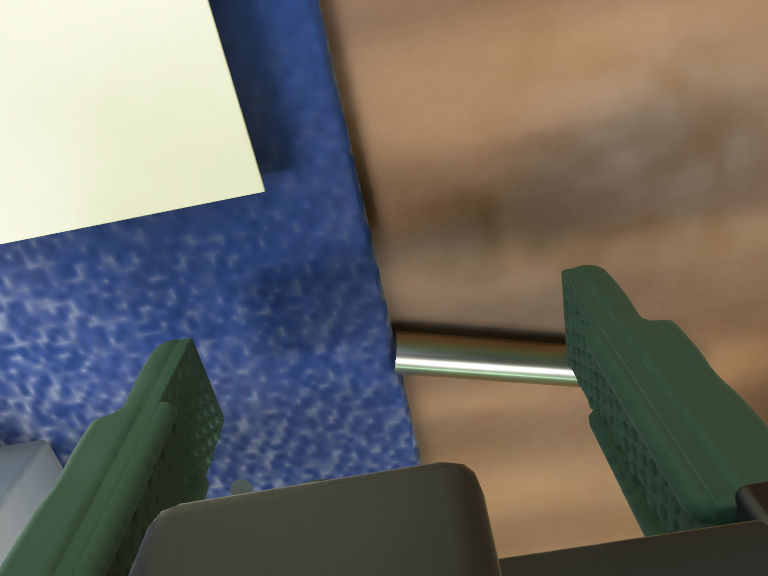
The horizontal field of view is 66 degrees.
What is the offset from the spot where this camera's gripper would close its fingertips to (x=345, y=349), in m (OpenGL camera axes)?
(-0.012, -0.004, -0.034)

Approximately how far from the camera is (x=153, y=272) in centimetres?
17.7

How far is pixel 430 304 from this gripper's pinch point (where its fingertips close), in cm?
4.1

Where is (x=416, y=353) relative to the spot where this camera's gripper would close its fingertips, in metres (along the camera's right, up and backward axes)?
(0.011, -0.005, -0.030)

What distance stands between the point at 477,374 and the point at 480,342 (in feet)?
0.034

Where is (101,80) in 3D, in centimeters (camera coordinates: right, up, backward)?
(-6.6, 4.8, -13.8)

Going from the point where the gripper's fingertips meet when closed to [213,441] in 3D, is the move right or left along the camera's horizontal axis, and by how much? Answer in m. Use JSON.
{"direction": "left", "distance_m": 0.044}

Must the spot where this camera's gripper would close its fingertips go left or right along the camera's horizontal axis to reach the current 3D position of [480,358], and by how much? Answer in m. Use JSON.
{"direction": "right", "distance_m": 0.031}

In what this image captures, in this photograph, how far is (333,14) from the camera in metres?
0.154

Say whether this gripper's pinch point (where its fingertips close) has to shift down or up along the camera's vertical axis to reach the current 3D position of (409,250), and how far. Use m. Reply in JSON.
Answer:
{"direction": "up", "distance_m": 0.028}

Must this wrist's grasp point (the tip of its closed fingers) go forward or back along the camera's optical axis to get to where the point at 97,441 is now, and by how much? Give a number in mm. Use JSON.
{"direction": "back", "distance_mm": 37}

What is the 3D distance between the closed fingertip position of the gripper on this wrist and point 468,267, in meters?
0.046

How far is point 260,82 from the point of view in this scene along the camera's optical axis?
15.3cm

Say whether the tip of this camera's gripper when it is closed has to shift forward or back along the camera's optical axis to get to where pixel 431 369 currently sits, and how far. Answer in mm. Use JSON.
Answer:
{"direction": "forward", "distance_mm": 31}

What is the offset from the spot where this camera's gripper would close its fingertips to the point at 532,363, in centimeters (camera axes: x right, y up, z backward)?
(4.8, -0.8, -3.2)

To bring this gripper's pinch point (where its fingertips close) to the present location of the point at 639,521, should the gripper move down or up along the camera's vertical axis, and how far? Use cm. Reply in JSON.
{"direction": "down", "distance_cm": 2.7}

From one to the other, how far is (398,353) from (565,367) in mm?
54

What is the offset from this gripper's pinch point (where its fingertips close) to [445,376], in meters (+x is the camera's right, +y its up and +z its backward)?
(0.020, -0.013, -0.035)

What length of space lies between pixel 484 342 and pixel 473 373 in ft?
0.035

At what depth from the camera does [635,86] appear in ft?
0.536
